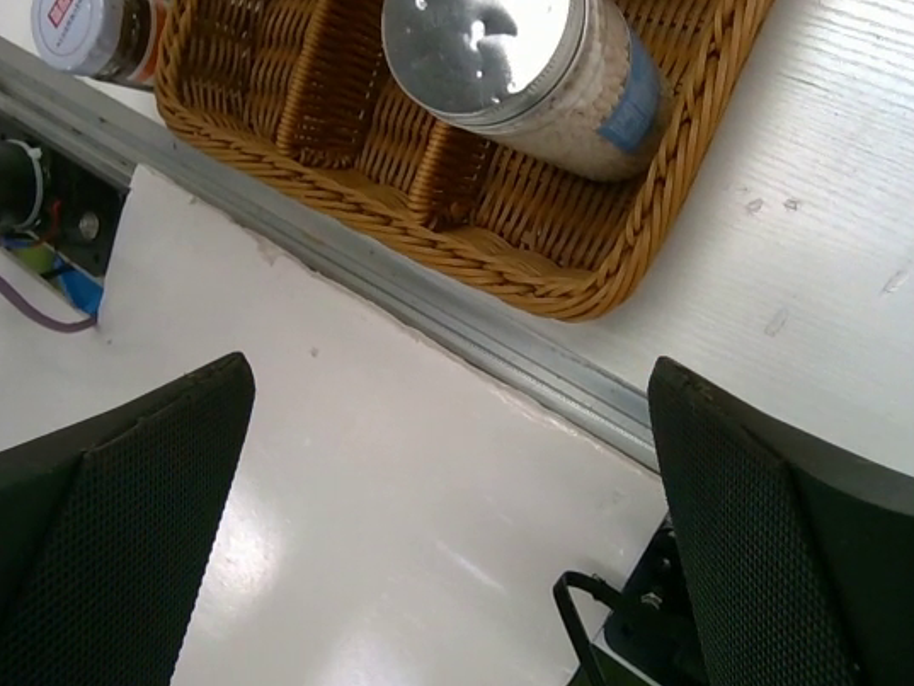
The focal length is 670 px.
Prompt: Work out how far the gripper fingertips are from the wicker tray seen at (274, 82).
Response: about 310 millimetres

